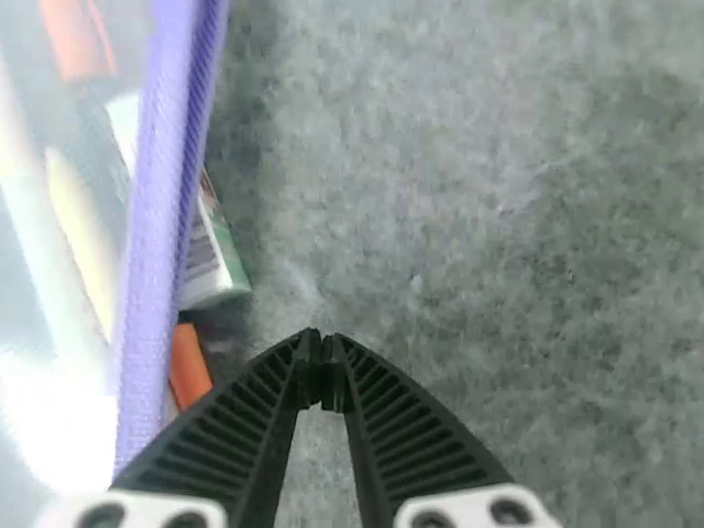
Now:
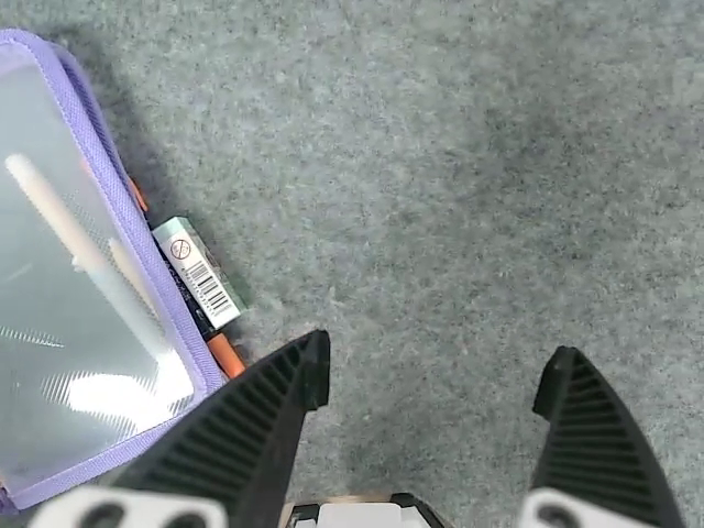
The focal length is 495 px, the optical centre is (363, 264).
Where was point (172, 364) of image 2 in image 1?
[86, 365]
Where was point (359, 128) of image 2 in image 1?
[514, 14]
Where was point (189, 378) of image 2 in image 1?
[111, 400]
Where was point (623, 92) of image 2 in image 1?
out of view
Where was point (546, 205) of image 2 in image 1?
out of view
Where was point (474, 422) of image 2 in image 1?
out of view
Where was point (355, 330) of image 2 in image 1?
[446, 370]
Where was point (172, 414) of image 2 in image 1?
[61, 462]
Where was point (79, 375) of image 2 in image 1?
out of view
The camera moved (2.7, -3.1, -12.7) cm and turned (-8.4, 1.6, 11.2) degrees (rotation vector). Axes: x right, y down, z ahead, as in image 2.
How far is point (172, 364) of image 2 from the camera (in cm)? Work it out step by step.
Same point in image 1: (86, 365)
Lens distortion: small
With the camera's turn undone = (86, 365) rotated by (8.4, -1.6, -11.2) degrees = (93, 345)
Parallax in x = 93 − 172 = -79 px
Pixels from centre = 93 − 363 = -270 px
Depth = (focal length × move right − pixels from centre × move ahead) ÷ parallax = (495 × 2.7 − (-270) × (-12.7)) ÷ (-79) = (1336.5 − 3429) ÷ (-79) = -2092.5 ÷ (-79) = 26.5 cm
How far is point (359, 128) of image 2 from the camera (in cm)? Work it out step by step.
Same point in image 1: (514, 14)
Lens distortion: small
With the camera's turn undone = (514, 14) rotated by (8.4, -1.6, -11.2) degrees = (450, -109)
Parallax in y = -109 − 128 = -237 px
Pixels from centre = -109 − 264 = -373 px
Depth = (focal length × move down − pixels from centre × move ahead) ÷ parallax = (495 × (-3.1) − (-373) × (-12.7)) ÷ (-237) = (-1534.5 − 4737.1) ÷ (-237) = -6271.6 ÷ (-237) = 26.5 cm
